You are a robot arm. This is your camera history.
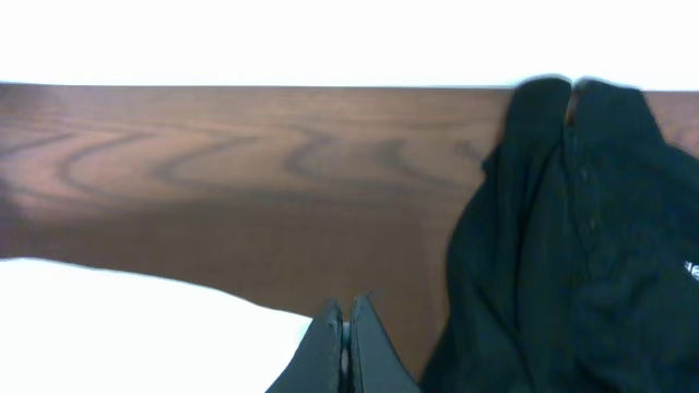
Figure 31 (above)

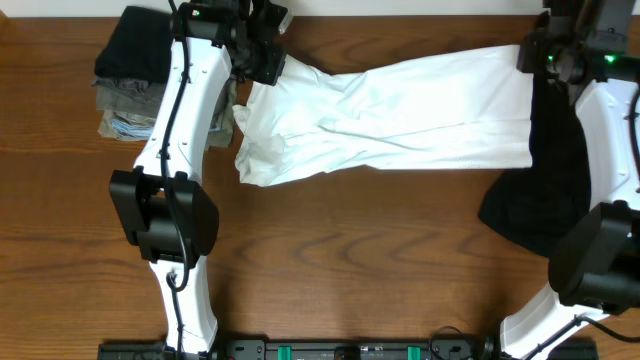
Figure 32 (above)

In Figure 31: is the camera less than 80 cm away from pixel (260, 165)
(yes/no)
Yes
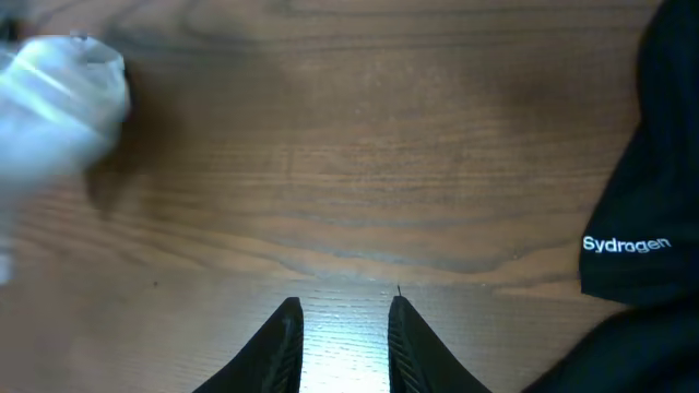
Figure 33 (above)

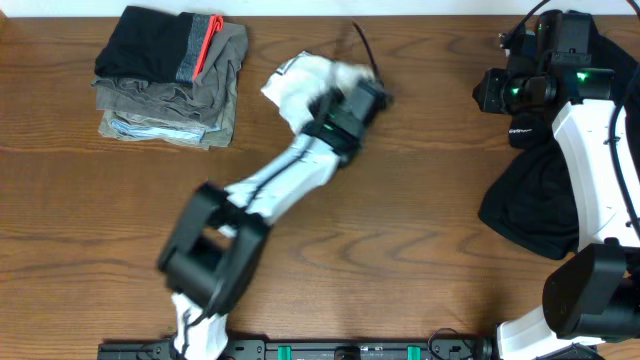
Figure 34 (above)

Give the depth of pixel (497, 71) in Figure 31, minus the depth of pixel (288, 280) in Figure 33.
4.8 cm
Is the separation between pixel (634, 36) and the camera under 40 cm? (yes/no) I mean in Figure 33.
Yes
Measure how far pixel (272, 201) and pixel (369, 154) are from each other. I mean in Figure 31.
10.5 cm
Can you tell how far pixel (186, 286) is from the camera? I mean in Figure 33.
32.8 cm
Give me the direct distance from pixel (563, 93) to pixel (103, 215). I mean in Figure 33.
43.2 cm
